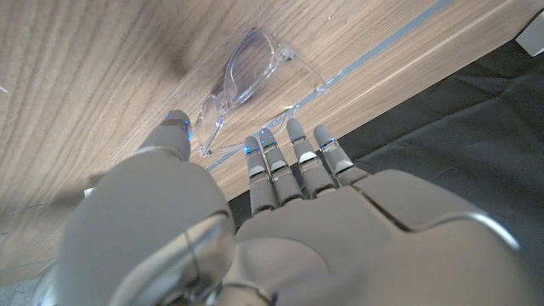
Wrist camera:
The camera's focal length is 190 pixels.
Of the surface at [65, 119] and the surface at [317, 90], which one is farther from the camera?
The surface at [317, 90].
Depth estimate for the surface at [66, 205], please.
About 0.282 m from the camera.
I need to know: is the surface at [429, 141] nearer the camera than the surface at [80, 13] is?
No.
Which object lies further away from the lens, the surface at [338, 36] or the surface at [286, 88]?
The surface at [286, 88], it's more distant.
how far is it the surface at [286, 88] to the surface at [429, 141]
Roughly 0.362 m in a straight line.
